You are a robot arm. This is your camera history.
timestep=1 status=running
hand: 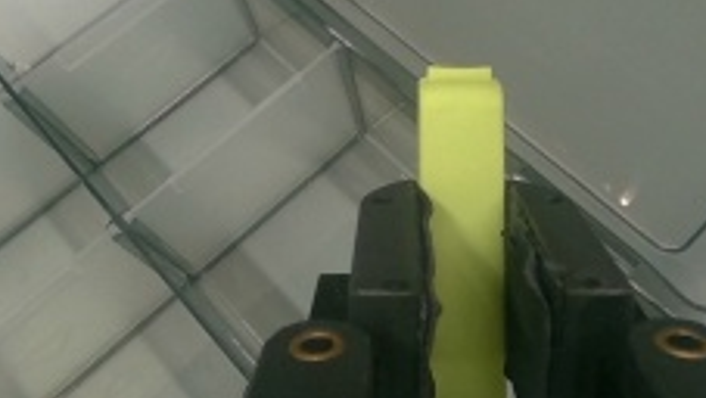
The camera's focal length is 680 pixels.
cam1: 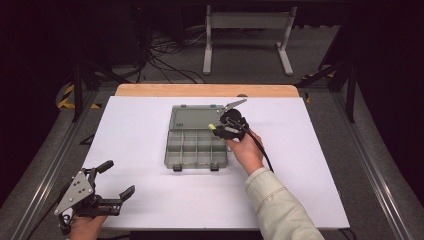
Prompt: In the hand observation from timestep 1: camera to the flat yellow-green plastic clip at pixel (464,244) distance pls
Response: 8.8 cm

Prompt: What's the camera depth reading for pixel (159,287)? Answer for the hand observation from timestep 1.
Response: 17.5 cm

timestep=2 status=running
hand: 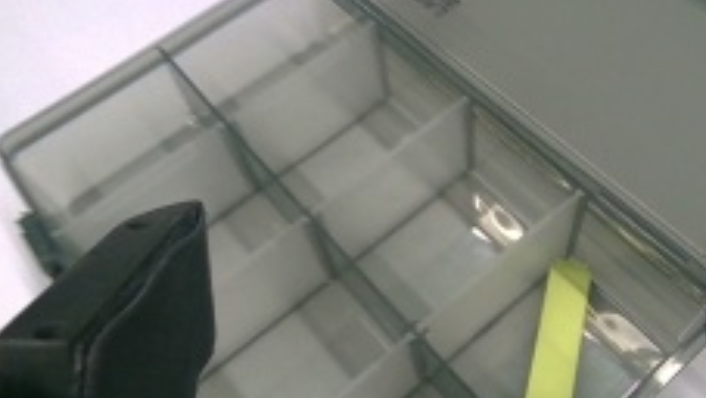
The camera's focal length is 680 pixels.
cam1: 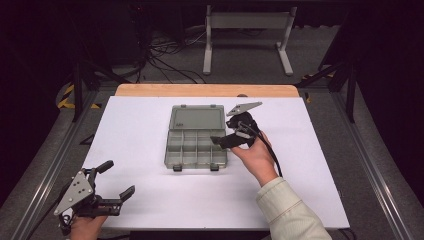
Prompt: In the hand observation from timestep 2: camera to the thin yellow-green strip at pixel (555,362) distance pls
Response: 20.1 cm

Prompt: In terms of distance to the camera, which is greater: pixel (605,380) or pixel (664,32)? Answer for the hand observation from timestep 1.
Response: Pixel (664,32)

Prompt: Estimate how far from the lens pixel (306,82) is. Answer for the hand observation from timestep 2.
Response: 23.9 cm

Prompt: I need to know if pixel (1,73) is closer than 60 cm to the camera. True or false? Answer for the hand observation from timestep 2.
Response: True

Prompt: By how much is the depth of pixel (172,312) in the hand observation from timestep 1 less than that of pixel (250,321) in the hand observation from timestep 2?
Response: 3.9 cm

